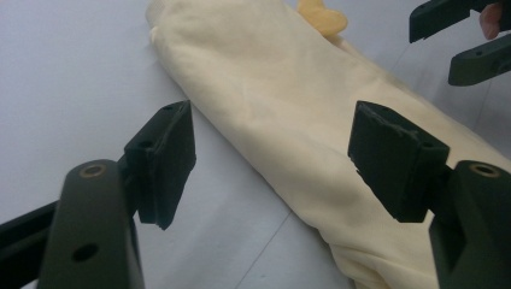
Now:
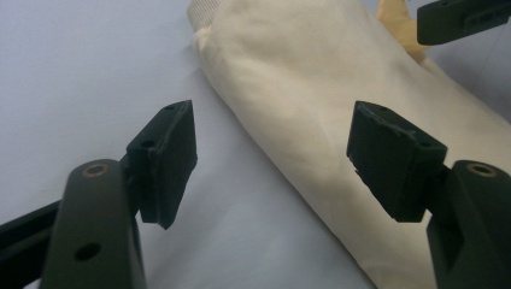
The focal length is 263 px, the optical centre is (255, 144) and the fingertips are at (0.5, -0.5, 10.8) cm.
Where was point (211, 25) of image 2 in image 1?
[159, 23]
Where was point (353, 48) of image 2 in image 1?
[267, 34]
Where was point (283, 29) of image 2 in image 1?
[211, 22]
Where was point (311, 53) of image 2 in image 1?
[235, 39]
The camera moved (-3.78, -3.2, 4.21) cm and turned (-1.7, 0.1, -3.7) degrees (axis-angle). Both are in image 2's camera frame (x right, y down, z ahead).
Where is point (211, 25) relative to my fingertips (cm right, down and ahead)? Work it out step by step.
Match in image 1: (159, 23)
Lens distortion: small
Without the rotation = (159, 23) rotated by (1.7, -0.1, 3.7) degrees = (165, 7)
Disparity in x = 165 - 211 = -46 px
Pixels from centre = 165 - 255 = -90 px
Depth = (focal length × move right - pixels from centre × move ahead) / disparity = (263 × (-3.78) - (-90) × 4.21) / (-46) = (-994.14 - (-378.9)) / (-46) = -615.24 / (-46) = 13.4 cm
Right of the camera = (x - centre x) × depth / focal length = (211 - 255) × 13.4 / 263 = -2.2 cm
Down from the camera = (y - centre y) × depth / focal length = (25 - 144) × 13.4 / 263 = -6.1 cm
From the fingertips = (right, down, depth) - fingertips = (-2.2, -6.1, 13.4) - (0.5, -0.5, 10.8) = (-2.7, -5.6, 2.6) cm
Between the fingers? no
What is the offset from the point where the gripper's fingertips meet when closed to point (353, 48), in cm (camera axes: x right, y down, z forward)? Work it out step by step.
Match in image 1: (267, 34)
Lens distortion: small
Without the rotation = (267, 34) rotated by (1.7, -0.1, 3.7) degrees = (274, 26)
Disparity in x = 274 - 353 = -79 px
Pixels from centre = 274 - 255 = 19 px
Depth = (focal length × move right - pixels from centre × move ahead) / disparity = (263 × (-3.78) - 19 × 4.21) / (-79) = (-994.14 - 79.99) / (-79) = -1074.13 / (-79) = 13.6 cm
Right of the camera = (x - centre x) × depth / focal length = (353 - 255) × 13.6 / 263 = 5.1 cm
Down from the camera = (y - centre y) × depth / focal length = (48 - 144) × 13.6 / 263 = -5.0 cm
From the fingertips = (right, down, depth) - fingertips = (5.1, -5.0, 13.6) - (0.5, -0.5, 10.8) = (4.6, -4.5, 2.8) cm
Between the fingers? no
